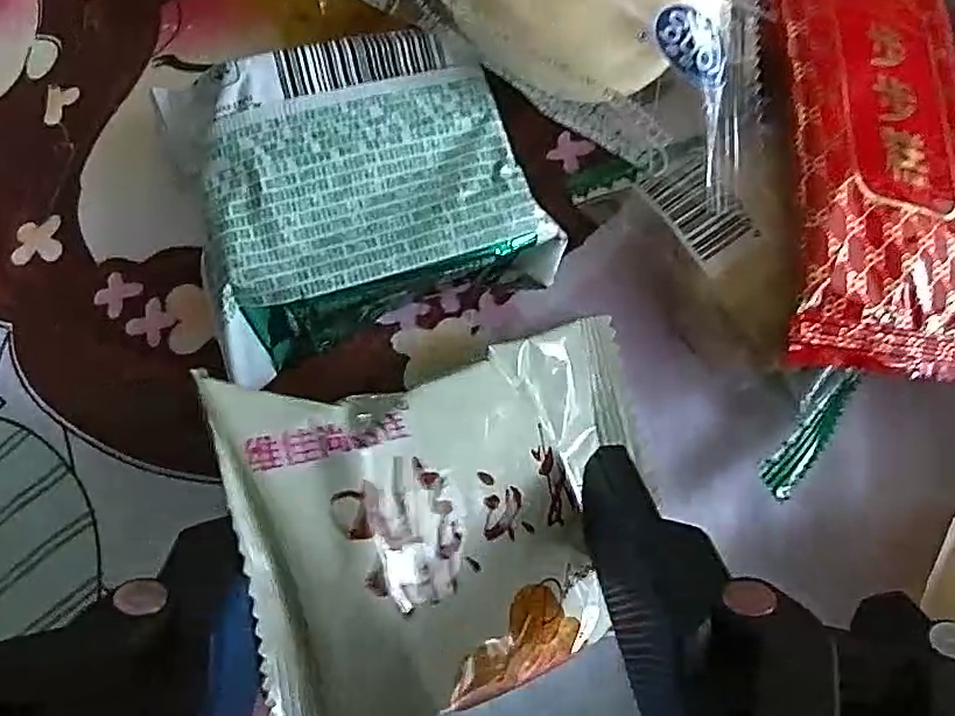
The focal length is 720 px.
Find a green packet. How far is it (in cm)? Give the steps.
Location: (358, 166)
Opposite edges: (207, 238), (502, 131)
Span in pixels = √((502 − 207)² + (238 − 131)²) = 314 px
Actual span ≈ 5.7 cm
Distance = focal length × actual span ÷ span in pixels = 720 × 5.7 ÷ 314 = 13.1 cm
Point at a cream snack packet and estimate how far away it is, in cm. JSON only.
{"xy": [411, 534], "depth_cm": 10.2}
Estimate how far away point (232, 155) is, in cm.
12.3
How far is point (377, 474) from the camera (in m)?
0.102
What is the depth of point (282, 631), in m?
0.089
